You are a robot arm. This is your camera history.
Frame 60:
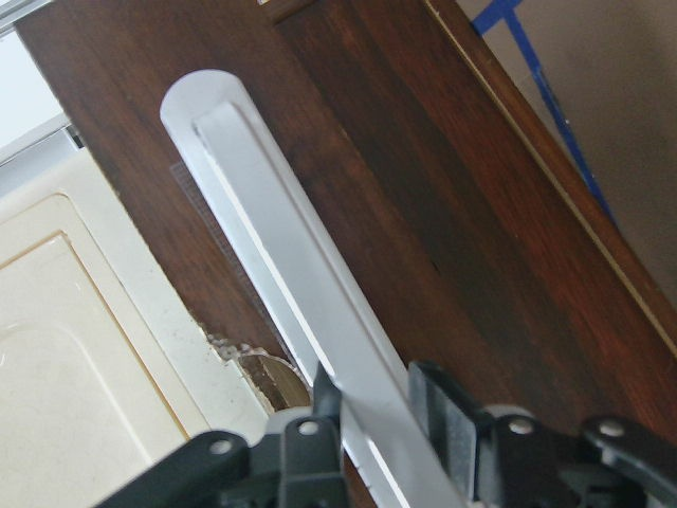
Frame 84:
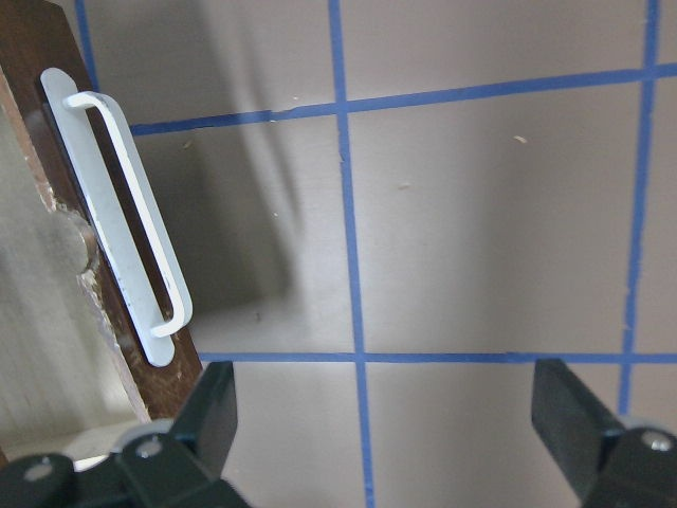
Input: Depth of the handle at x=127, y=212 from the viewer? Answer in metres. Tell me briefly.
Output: Close to 0.325 m.
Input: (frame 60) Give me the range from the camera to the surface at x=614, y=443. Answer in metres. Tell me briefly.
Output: The depth is 0.099 m.
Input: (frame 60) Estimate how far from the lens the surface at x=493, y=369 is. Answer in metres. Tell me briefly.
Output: I'd estimate 0.185 m.
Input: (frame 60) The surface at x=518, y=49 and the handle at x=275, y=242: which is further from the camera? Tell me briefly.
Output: I'd go with the surface at x=518, y=49.
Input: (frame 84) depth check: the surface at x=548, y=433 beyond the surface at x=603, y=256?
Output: nope
